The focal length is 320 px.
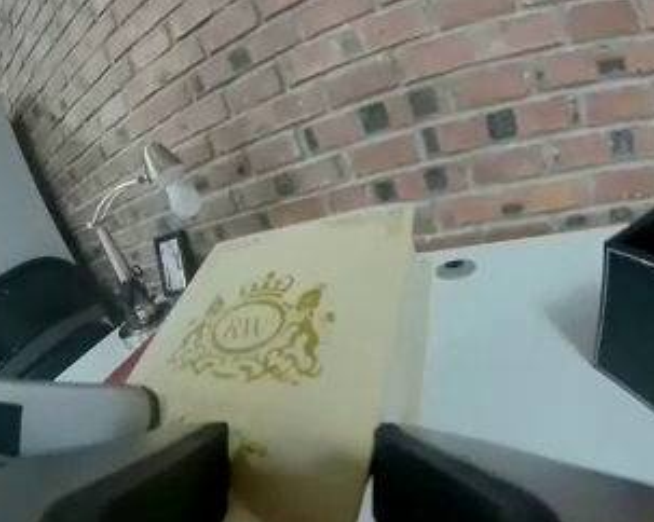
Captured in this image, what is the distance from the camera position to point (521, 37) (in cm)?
35.6

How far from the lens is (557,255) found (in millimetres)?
393

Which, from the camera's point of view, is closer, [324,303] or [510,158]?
[324,303]

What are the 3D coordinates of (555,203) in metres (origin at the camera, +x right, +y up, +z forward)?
(0.346, 0.086, 0.442)

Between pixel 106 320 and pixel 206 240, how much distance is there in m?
0.497

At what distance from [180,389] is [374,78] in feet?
1.546

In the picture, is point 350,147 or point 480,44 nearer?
point 480,44

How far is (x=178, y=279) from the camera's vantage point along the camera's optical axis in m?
0.717

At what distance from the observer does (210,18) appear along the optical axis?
462mm

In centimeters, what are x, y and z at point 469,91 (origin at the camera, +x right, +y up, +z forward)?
(20.2, 23.6, 41.4)

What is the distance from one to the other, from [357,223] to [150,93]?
2.078 ft

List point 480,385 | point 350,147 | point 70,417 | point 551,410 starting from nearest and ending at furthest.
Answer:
point 70,417, point 551,410, point 480,385, point 350,147

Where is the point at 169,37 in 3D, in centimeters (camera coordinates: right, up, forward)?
(-28.5, 42.0, 49.7)

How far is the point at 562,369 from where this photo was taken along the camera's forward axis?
0.812 ft

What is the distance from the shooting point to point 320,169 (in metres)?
0.540

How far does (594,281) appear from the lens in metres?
0.323

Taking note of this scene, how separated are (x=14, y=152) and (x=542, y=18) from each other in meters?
1.216

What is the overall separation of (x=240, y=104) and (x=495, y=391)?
55.4 cm

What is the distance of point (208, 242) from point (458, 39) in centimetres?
60.8

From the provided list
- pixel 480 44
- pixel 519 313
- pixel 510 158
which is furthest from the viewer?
pixel 510 158

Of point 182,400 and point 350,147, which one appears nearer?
point 182,400

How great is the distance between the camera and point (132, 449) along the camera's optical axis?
0.229 feet

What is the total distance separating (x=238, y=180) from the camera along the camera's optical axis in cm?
60.0
